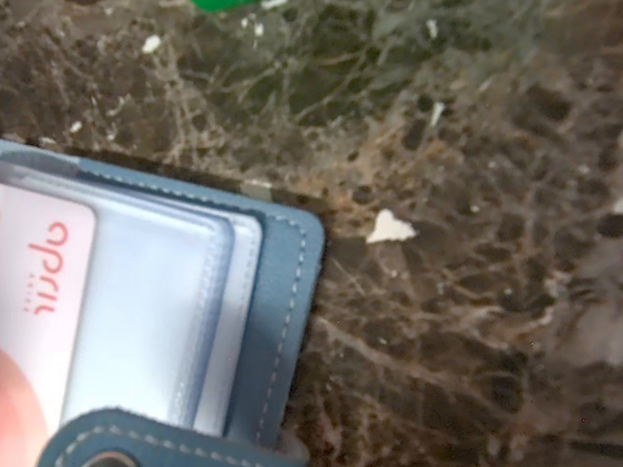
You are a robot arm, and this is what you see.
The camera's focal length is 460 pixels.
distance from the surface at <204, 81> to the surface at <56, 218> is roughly 4.3 cm
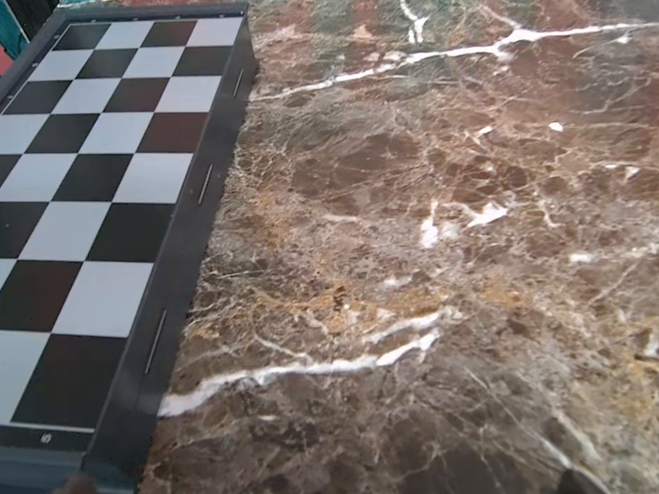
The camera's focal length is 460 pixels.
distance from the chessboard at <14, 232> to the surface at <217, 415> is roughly 10.5 cm
